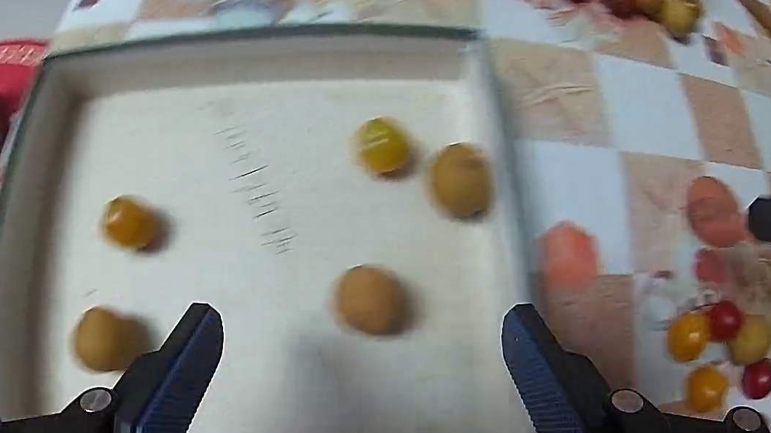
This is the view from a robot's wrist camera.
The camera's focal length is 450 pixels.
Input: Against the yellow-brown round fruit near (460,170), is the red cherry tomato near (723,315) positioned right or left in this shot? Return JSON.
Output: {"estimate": "right"}
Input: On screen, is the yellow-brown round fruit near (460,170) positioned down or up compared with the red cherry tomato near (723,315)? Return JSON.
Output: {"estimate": "up"}
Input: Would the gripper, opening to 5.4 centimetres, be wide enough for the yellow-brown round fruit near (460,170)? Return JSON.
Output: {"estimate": true}
